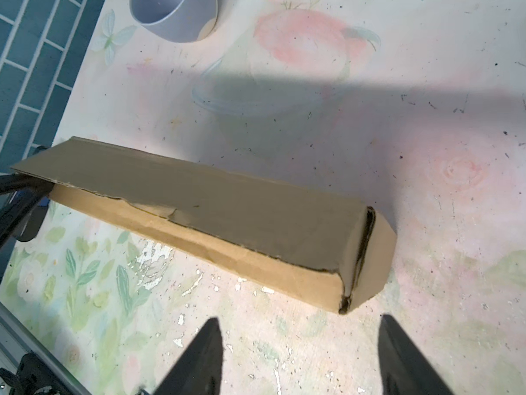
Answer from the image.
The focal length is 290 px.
Input: Exercise: find the lateral displacement from the fingertips to the box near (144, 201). Measure in cm. Number only. Count right as positive.
Output: -9.8
Input: What's the depth of the box in this frame? Measure in cm. Number only.
Output: 19.2
